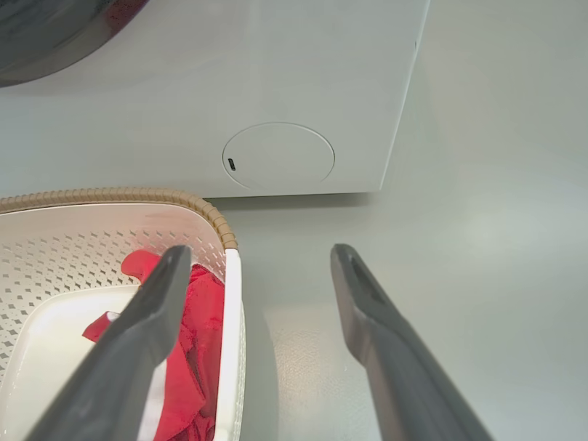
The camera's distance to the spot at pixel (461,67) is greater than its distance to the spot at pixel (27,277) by 25 centimeters.
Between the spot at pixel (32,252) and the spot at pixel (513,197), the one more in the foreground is the spot at pixel (32,252).
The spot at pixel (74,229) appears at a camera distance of 31 centimeters.
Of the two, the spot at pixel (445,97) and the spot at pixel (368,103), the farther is the spot at pixel (445,97).
